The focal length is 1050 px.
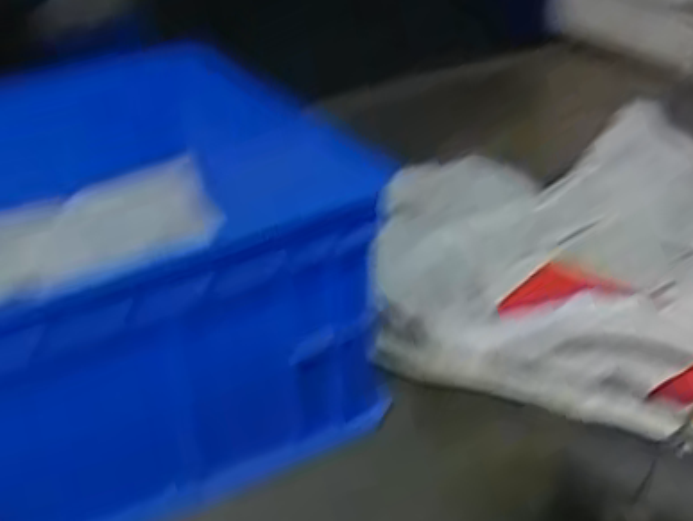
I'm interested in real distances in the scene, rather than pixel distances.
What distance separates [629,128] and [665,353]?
0.34 meters

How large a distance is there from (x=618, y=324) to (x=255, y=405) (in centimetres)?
31.4

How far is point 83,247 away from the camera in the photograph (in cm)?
101.5

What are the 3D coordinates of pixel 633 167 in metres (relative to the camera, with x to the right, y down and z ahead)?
(0.294, -0.095, 1.088)

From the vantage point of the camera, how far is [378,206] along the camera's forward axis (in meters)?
0.72

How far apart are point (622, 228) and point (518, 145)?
0.41 metres

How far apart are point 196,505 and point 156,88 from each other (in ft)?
1.38

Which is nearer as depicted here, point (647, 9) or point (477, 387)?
point (477, 387)

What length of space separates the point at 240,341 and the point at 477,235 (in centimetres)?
42.5

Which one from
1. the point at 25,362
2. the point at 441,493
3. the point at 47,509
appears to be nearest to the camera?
the point at 25,362

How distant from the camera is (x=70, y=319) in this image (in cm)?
61.1

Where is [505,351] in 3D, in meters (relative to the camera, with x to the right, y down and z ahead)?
(0.132, 0.076, 0.868)

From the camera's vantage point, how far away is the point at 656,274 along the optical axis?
0.99 metres

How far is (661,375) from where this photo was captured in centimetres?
82.5

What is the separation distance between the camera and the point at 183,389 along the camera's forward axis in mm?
693

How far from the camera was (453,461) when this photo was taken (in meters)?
0.78

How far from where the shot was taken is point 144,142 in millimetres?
990

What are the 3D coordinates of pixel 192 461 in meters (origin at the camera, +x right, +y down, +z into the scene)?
(-0.108, 0.141, 0.732)

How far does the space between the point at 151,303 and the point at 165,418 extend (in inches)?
3.75

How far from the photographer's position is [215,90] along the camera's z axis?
1.03m

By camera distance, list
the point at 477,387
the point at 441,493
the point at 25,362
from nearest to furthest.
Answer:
the point at 25,362 → the point at 441,493 → the point at 477,387

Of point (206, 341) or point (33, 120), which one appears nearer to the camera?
point (206, 341)

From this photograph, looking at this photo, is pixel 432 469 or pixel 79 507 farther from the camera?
pixel 432 469
